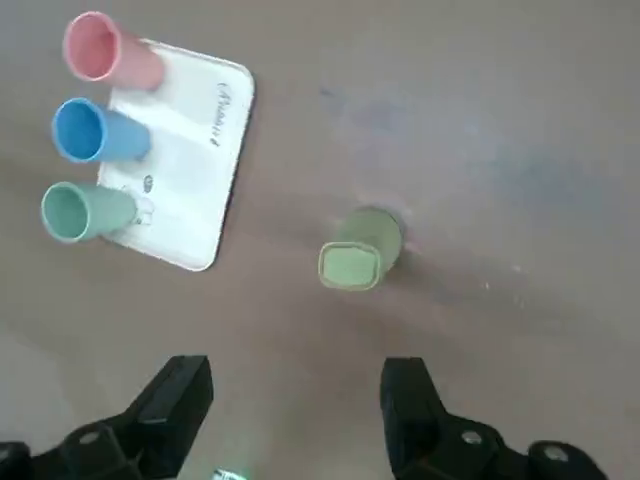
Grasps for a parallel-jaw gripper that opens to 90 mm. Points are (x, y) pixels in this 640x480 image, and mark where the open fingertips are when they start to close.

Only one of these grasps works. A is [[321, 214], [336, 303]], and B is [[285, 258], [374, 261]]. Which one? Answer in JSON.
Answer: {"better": "A", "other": "finger_hits_object"}

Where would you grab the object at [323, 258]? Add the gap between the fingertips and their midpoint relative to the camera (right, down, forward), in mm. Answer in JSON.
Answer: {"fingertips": [[348, 220], [370, 294]], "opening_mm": 66, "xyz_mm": [31, 12, 330]}

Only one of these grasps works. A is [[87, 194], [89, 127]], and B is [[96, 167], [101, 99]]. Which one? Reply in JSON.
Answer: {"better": "B", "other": "slips"}

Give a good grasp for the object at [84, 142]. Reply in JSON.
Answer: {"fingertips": [[96, 167], [98, 98]]}

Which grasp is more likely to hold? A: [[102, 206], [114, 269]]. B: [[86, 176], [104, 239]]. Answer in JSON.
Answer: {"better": "B", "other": "finger_hits_object"}

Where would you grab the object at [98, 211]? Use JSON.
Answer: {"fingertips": [[78, 178], [89, 242]]}

